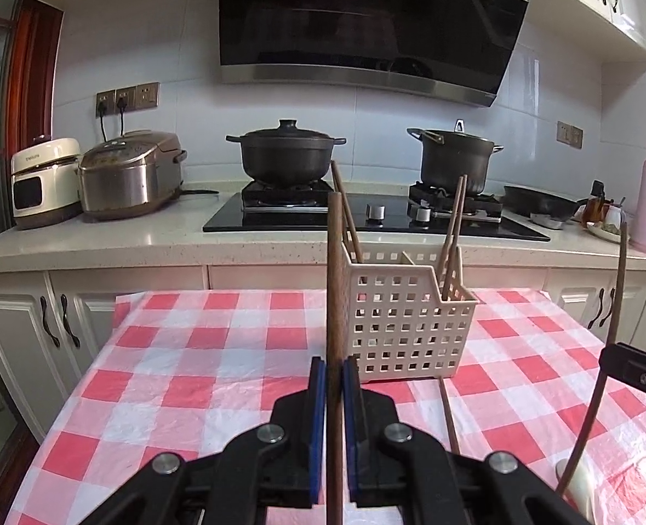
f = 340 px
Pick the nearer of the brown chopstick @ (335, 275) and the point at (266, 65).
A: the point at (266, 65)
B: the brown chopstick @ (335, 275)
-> B
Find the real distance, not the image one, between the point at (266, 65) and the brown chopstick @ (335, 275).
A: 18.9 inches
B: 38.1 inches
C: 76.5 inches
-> B
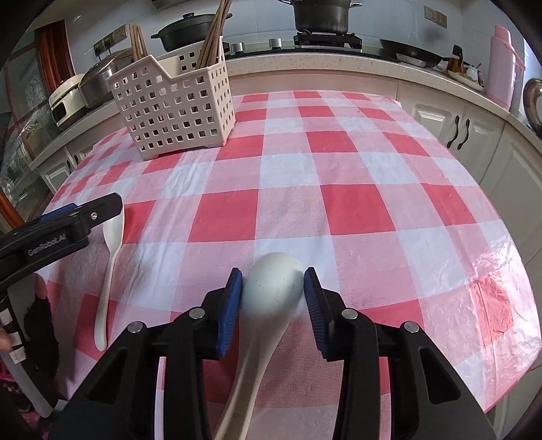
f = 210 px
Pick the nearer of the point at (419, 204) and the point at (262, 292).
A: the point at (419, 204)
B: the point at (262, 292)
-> B
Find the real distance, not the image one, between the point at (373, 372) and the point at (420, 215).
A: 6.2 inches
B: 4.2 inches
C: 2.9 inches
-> A
